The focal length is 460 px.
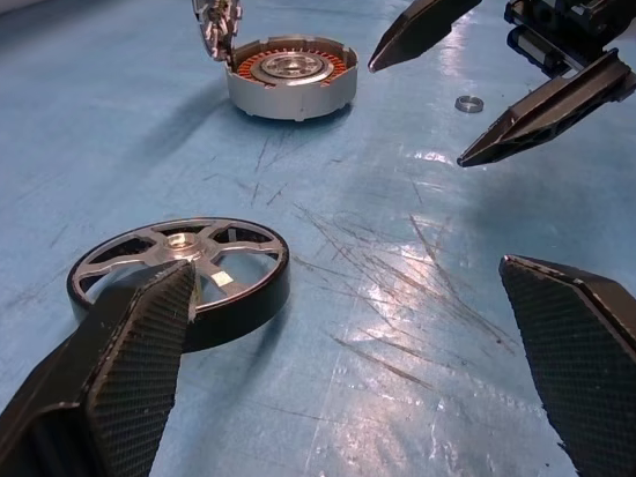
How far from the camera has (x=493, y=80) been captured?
37.3 centimetres

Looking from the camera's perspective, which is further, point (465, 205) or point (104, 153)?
point (104, 153)

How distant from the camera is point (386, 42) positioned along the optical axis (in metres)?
0.226

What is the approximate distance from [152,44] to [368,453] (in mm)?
419

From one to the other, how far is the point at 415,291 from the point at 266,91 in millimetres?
169

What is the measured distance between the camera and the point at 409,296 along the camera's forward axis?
0.199 m

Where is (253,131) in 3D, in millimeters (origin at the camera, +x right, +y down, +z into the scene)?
(-43, -72, 306)

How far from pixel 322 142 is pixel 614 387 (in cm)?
24.4

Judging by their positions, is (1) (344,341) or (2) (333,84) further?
(2) (333,84)

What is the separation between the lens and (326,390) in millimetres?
165

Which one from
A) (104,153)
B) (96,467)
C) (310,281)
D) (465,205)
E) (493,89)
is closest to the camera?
(96,467)

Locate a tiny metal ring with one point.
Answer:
[468, 103]

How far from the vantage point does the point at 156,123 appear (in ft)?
1.028

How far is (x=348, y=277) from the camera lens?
0.207 m

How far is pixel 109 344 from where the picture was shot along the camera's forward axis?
6.9 cm

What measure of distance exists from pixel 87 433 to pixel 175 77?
1.176 ft

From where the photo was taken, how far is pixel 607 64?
0.186m

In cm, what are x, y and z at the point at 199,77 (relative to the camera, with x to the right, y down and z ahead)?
(-9.7, -13.2, 37.1)
